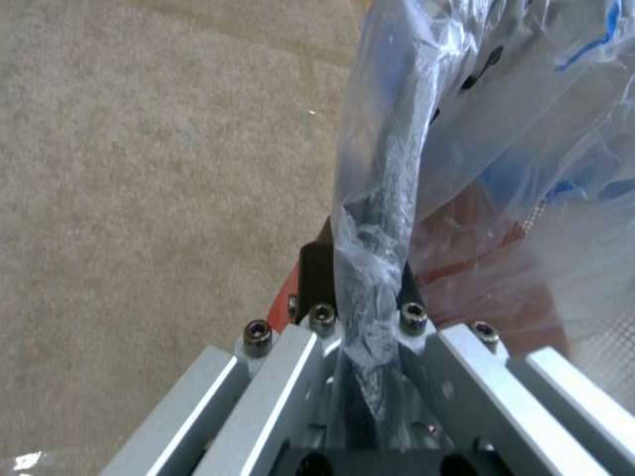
[request] From this vantage point, how far off is pixel (252, 302)? I need it in cm.
[reply] 48.7 cm
[request] What's the range from the camera to pixel (239, 211)? I need it in cm.
[reply] 54.2 cm
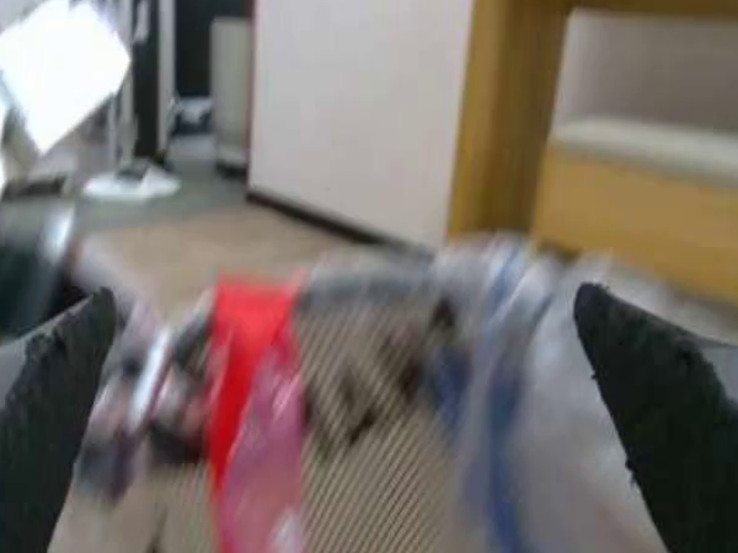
[request] From this vantage point, how far off is pixel (420, 17)? I need it in cm.
[reply] 179.2 cm
[request] What's the range from the camera to pixel (524, 53)? I need it in cm.
[reply] 129.4 cm
